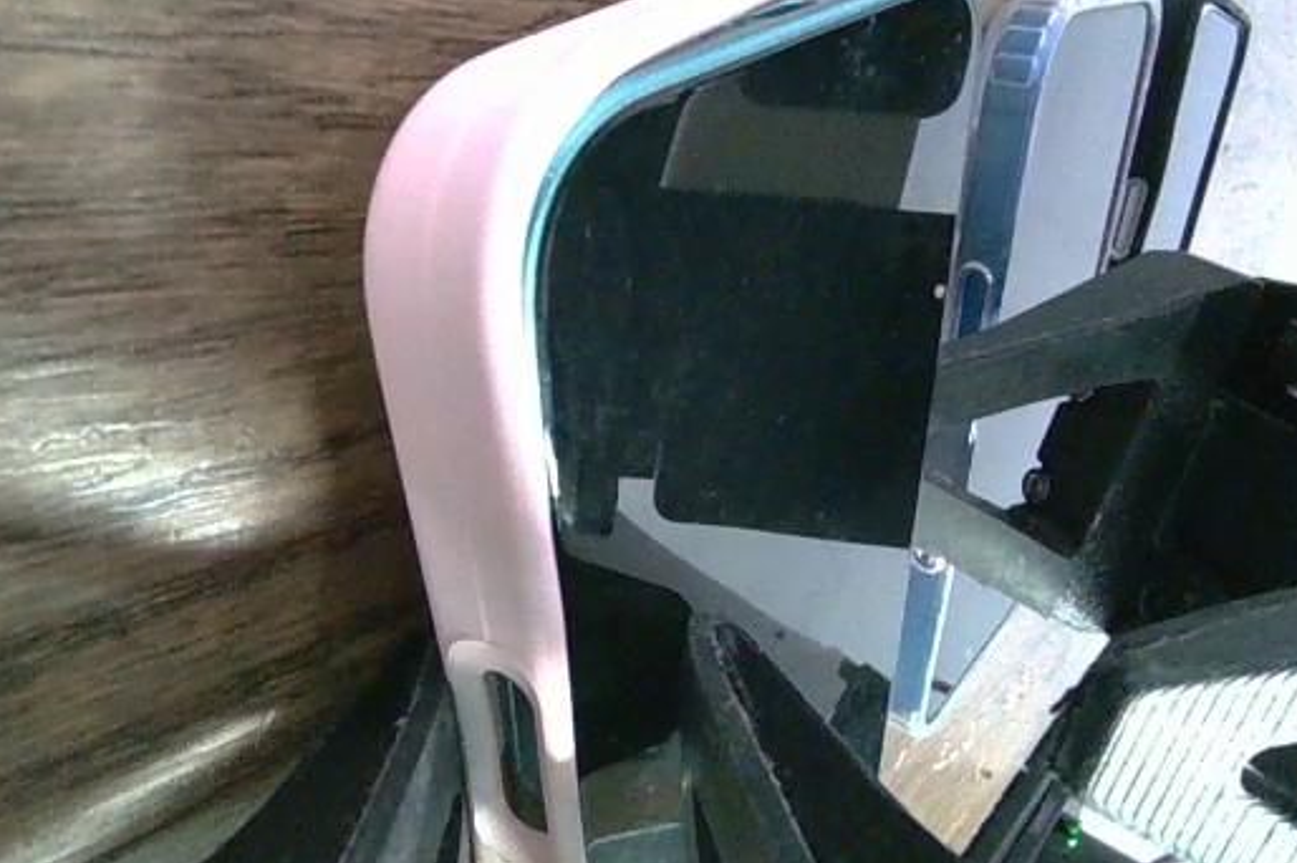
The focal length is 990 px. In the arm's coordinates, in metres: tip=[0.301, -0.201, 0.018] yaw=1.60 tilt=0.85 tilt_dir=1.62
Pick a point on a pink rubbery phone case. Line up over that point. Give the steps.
Pink rubbery phone case: at (470, 155)
Going straight down, the gripper lands at: (574, 686)
Gap right in the image ≈ -0.010 m
Gap up in the image ≈ 0.053 m
Image right, in the arm's axes = (cos(yaw), sin(yaw)) = (cos(1.60), sin(1.60)) = (-0.029, 1.000)
Image up, in the arm's axes = (-sin(yaw), cos(yaw)) = (-1.000, -0.029)
Move = gap right × image right + gap up × image up = -0.010 × (-0.029, 1.000) + 0.053 × (-1.000, -0.029) = (-0.053, -0.012) m
New position = tip + move = (0.301, -0.201) + (-0.053, -0.012) = (0.248, -0.213) m
Length of the move = √((-0.053)² + (-0.012)²) = 0.054 m
Already lined up (within 0.02 m)? 0.054 ≥ 0.02, so no
